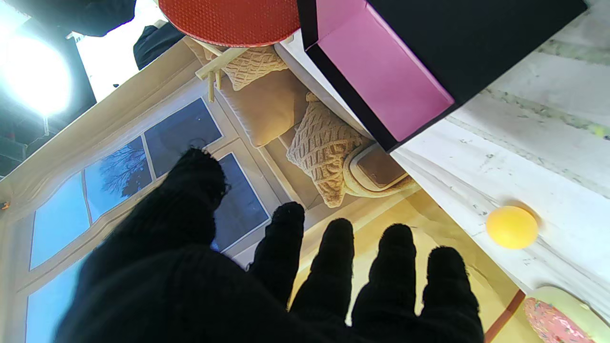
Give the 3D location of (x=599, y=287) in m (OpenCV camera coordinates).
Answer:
(0.258, 0.098, 0.220)

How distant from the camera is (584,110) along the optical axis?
5.59 inches

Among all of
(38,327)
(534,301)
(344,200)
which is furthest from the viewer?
(38,327)

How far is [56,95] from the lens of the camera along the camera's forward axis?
2.987 metres

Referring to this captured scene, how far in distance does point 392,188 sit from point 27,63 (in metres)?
4.083

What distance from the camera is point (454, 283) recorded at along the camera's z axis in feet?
0.372

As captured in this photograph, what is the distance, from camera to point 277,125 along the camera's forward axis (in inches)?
27.12

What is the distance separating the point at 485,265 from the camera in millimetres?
448

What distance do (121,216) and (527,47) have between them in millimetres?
844

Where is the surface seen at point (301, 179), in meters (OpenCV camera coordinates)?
(-0.004, 0.011, 0.602)

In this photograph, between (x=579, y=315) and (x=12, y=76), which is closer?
(x=579, y=315)

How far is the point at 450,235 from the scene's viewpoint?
484mm

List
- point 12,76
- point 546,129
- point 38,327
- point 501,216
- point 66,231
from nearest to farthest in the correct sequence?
point 546,129 < point 501,216 < point 38,327 < point 66,231 < point 12,76

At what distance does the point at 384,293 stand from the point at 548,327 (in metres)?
0.316

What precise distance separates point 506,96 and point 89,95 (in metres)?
4.107

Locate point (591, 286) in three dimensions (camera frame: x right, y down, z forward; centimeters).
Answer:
(26.0, 10.1, 22.9)

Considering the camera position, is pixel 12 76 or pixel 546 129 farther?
pixel 12 76

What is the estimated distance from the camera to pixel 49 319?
630 millimetres

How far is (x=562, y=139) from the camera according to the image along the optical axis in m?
0.165

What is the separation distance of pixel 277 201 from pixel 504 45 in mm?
516

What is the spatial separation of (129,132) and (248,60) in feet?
1.479

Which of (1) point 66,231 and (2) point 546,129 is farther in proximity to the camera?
(1) point 66,231

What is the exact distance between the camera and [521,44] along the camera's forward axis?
0.366 feet
